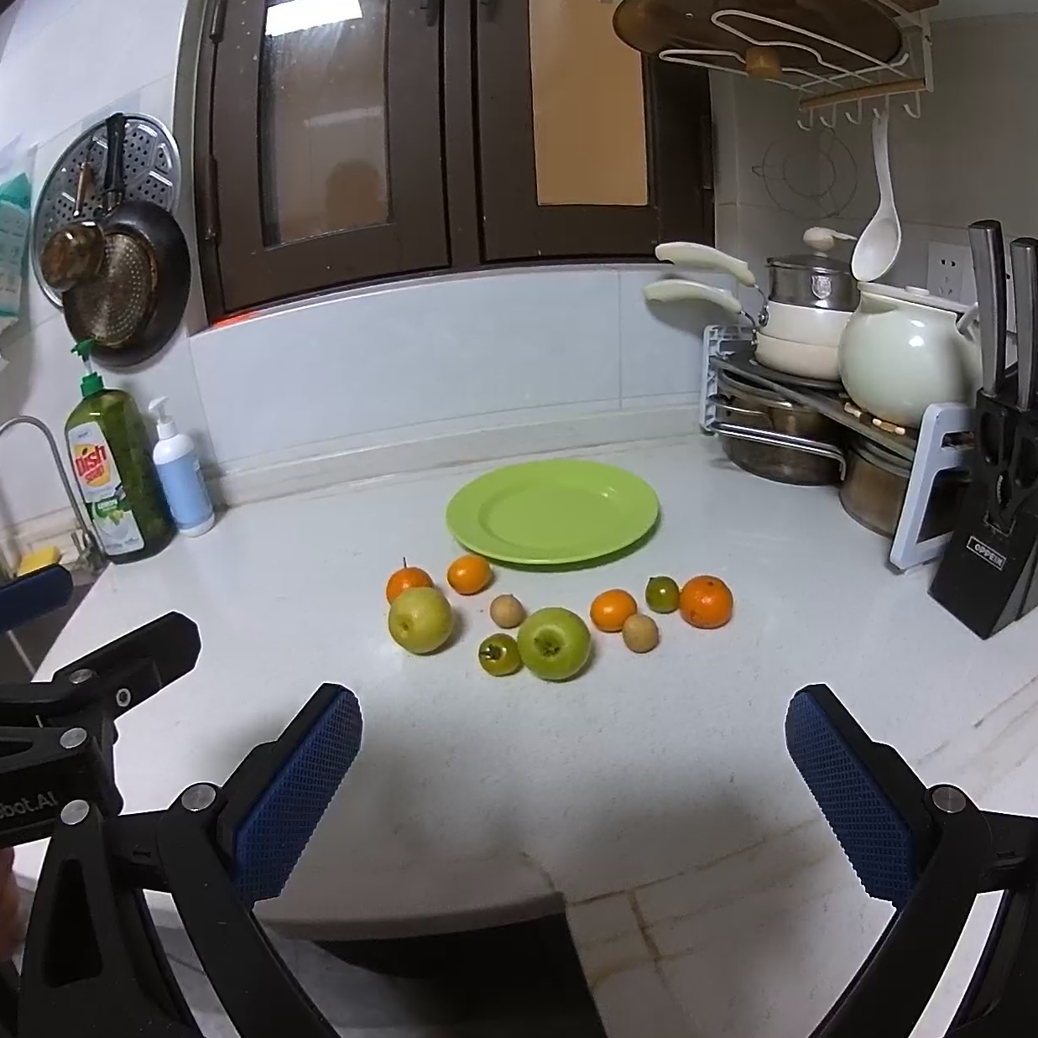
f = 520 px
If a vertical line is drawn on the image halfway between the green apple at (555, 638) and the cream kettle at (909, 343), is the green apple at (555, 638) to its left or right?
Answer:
left
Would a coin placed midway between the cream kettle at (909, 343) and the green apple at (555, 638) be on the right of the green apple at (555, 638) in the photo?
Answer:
yes
